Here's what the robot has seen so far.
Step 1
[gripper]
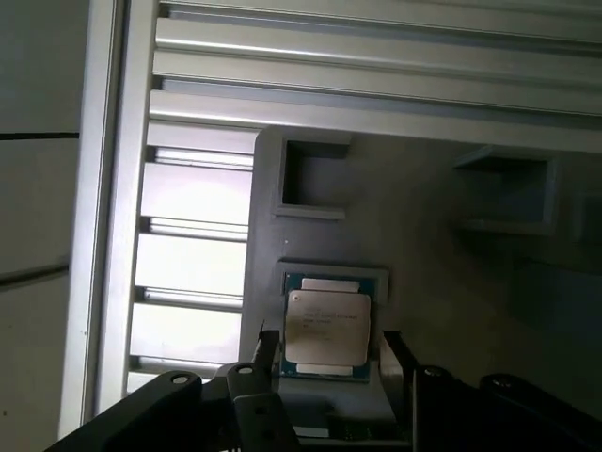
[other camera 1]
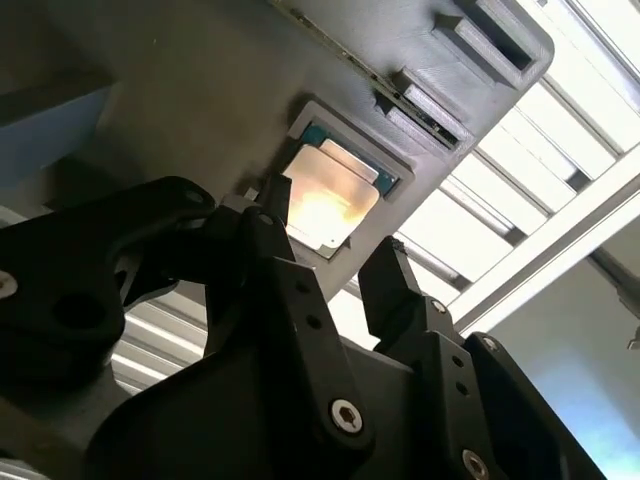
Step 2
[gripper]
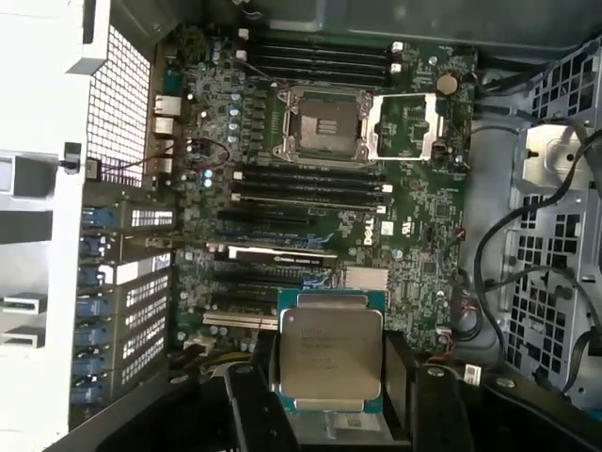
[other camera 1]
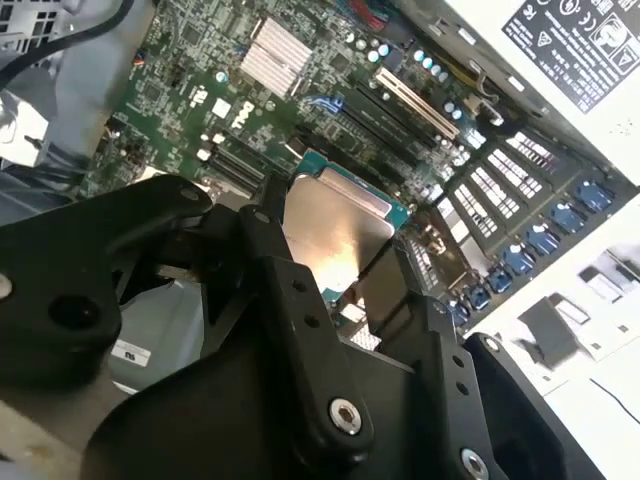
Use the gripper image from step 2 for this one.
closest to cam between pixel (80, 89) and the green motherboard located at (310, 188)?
Pixel (80, 89)

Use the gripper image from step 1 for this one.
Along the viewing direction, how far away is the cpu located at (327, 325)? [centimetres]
About 18.7cm

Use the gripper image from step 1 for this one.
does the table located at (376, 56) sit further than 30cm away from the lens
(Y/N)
N

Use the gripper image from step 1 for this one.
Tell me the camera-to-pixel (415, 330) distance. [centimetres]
About 20.2cm

